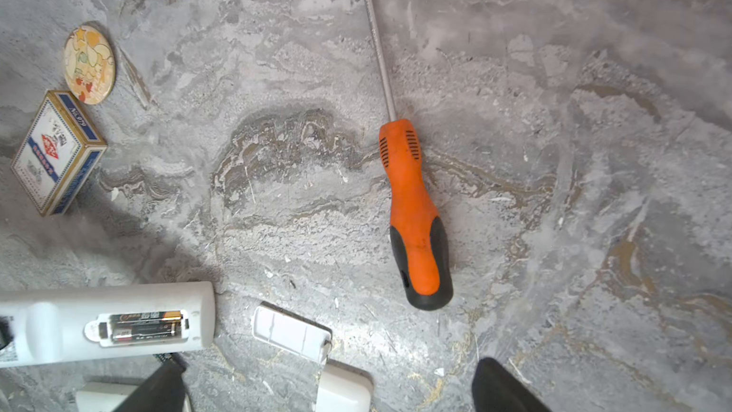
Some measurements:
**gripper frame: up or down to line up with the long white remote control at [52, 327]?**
down

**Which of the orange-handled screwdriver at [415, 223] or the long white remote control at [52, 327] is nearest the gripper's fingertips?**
the orange-handled screwdriver

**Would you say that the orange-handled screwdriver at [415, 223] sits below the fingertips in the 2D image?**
no

